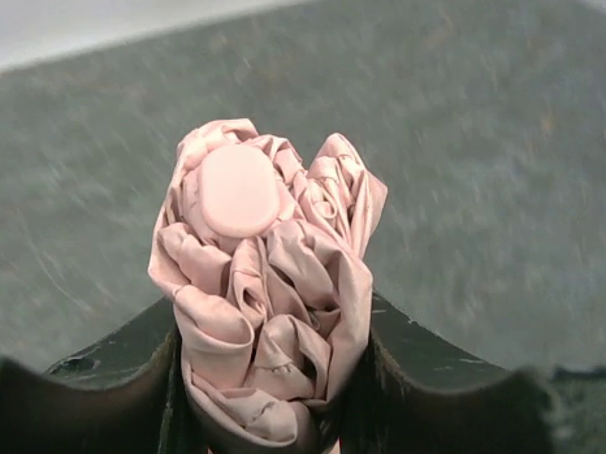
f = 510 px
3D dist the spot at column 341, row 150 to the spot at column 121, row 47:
0.52 meters
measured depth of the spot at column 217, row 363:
0.09 meters
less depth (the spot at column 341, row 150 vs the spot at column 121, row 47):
the spot at column 341, row 150
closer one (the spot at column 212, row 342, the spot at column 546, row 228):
the spot at column 212, row 342
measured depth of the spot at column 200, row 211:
0.10 meters
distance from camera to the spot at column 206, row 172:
0.10 meters
